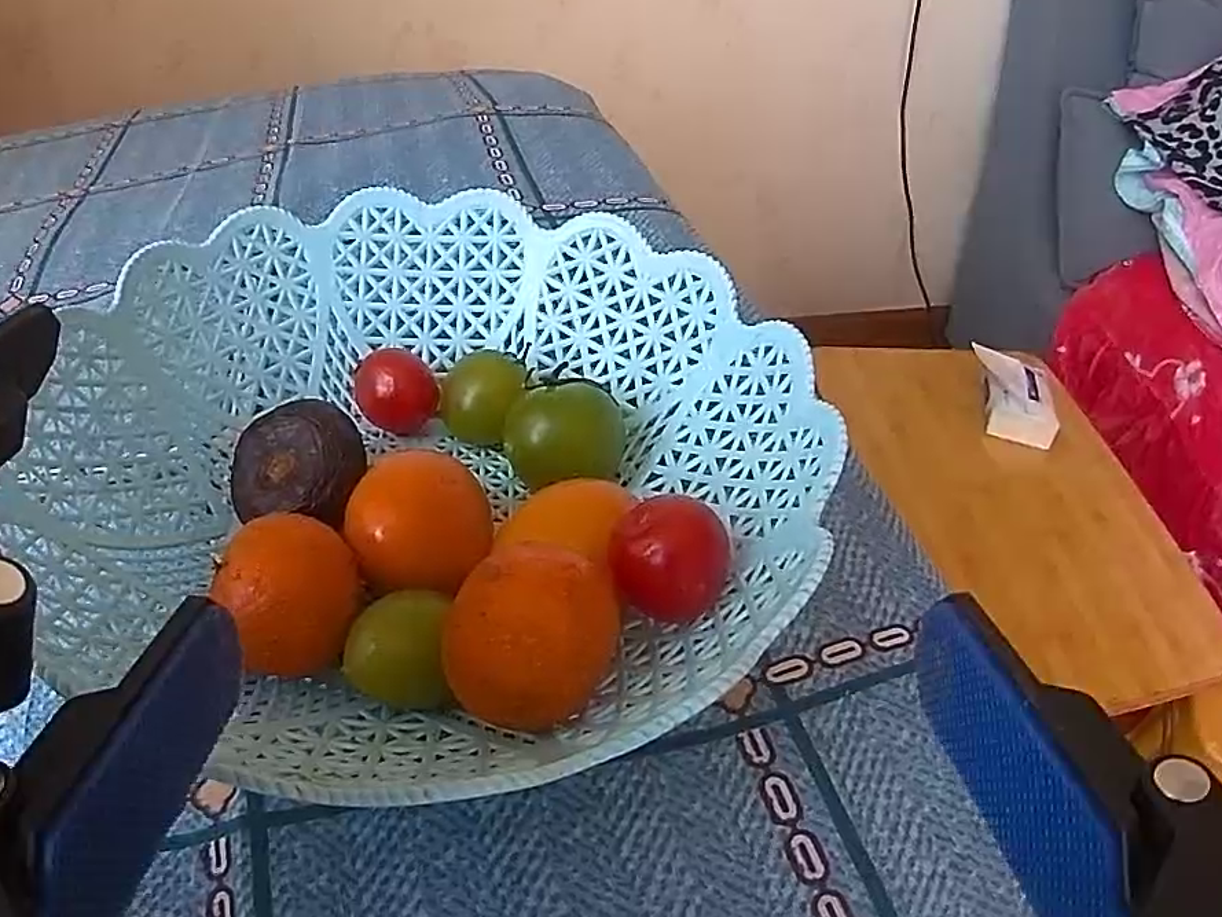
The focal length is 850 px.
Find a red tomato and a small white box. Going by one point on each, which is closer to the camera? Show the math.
Red tomato: pixel (667, 545), depth ≈ 17.9 cm
Small white box: pixel (1019, 395), depth ≈ 94.8 cm
Comparison: 17.9 < 94.8
Closer: red tomato
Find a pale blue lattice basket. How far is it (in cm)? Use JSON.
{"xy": [110, 501], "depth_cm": 20.0}
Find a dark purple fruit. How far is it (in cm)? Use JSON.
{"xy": [301, 457], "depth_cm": 21.3}
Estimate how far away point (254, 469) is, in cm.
21.3
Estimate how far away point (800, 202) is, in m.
1.410
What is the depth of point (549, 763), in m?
0.128
